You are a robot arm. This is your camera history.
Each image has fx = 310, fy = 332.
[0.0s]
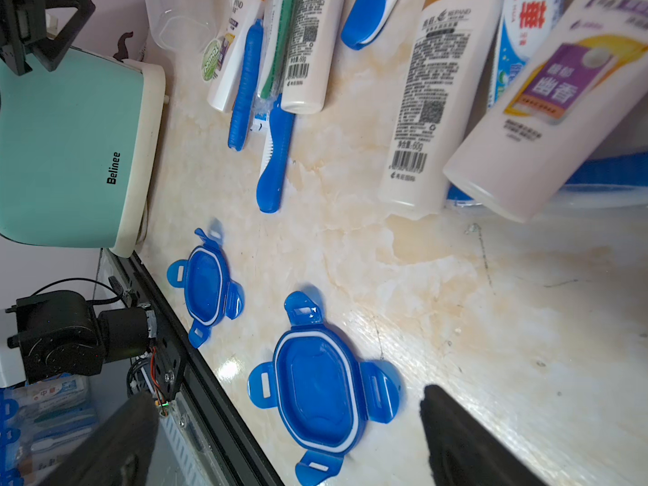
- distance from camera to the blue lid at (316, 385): 24 cm
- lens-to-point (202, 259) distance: 35 cm
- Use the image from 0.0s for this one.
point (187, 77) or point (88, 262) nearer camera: point (187, 77)
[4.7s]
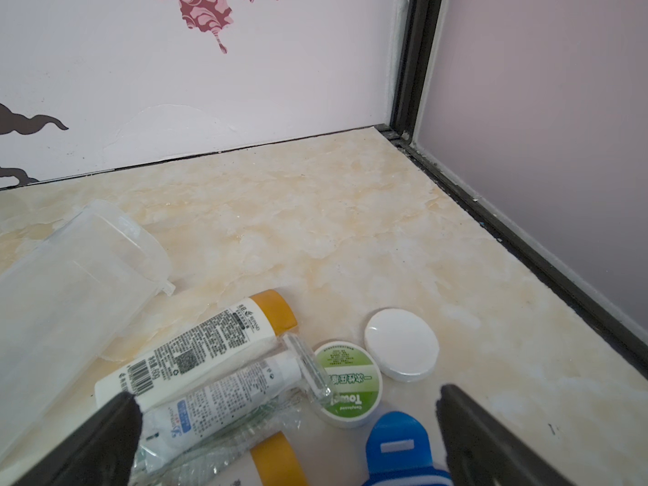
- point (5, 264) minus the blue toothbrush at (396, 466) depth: 9 cm
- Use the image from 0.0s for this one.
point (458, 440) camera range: 9 cm
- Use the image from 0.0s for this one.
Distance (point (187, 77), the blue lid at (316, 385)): 38 cm
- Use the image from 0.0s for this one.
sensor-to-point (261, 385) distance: 26 cm
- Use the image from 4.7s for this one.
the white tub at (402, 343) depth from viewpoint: 21 cm
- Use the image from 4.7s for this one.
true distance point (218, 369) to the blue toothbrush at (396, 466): 11 cm
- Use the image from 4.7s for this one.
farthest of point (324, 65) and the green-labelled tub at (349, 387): point (324, 65)
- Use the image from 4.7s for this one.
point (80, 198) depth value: 34 cm
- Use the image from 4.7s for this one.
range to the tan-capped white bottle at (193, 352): 18 cm
